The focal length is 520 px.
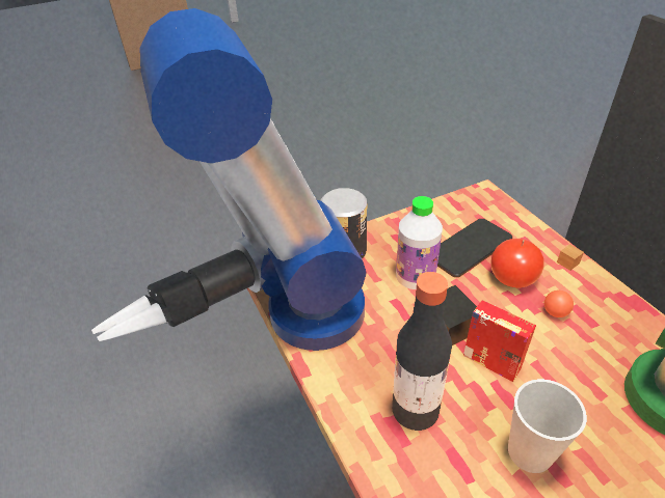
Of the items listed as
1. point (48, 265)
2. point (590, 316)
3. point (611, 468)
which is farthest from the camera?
point (48, 265)

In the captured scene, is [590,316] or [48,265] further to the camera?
[48,265]

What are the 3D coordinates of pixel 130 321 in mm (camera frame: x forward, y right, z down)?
(653, -254, 91)

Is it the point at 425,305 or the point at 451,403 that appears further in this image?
the point at 451,403

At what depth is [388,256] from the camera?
87.6 cm

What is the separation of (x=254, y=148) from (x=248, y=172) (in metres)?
0.027

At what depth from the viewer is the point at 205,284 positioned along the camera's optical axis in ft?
2.315

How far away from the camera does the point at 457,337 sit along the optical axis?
0.727 m

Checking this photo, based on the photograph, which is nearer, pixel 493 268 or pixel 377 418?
pixel 377 418

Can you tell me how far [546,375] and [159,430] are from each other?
100.7 centimetres

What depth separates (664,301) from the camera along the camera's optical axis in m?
1.127

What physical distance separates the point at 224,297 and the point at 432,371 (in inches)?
12.55

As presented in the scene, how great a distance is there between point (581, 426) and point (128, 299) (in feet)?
4.782

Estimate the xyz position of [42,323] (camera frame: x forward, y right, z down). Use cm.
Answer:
(160.8, -89.9, 23.0)

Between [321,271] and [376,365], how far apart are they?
167 mm

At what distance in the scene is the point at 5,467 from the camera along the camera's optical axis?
4.155ft

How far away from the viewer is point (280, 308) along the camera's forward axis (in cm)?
75.1

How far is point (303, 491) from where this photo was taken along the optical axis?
119.8cm

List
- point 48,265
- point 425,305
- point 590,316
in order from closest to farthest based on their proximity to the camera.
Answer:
1. point 425,305
2. point 590,316
3. point 48,265

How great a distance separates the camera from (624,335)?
2.417 ft

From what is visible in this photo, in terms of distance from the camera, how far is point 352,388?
27.11 inches

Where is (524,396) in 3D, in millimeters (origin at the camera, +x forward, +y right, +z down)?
(584, 215, 166)

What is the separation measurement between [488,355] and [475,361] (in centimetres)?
3.0
